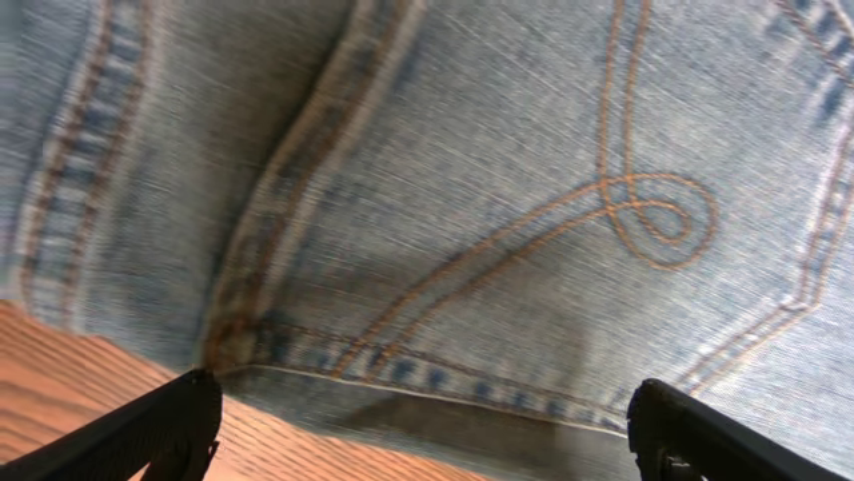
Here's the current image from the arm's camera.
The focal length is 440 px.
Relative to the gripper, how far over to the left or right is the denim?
right by 0.007 metres
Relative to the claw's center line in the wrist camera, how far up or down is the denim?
up by 0.025 metres
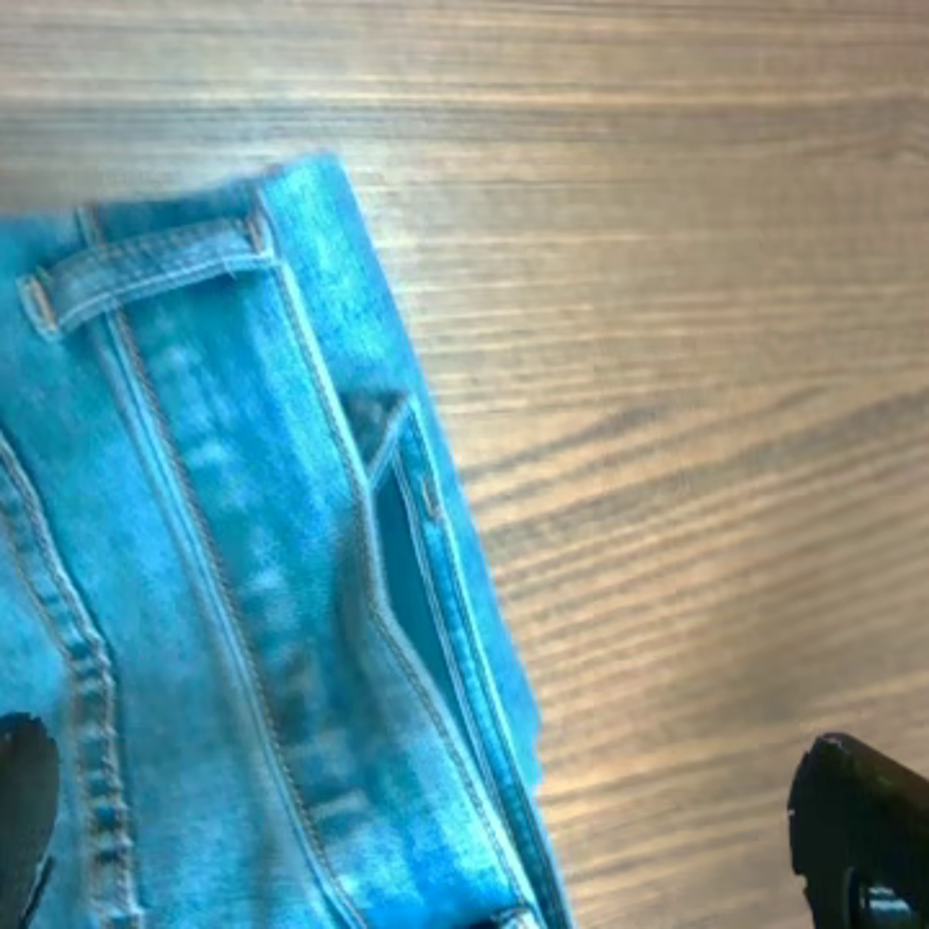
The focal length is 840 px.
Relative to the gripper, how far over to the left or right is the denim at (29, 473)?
left by 0.082 metres
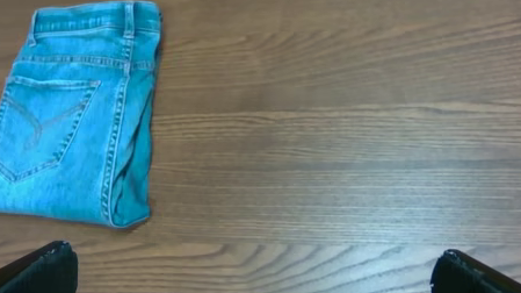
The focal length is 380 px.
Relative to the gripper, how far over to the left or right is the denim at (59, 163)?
left by 0.234 metres
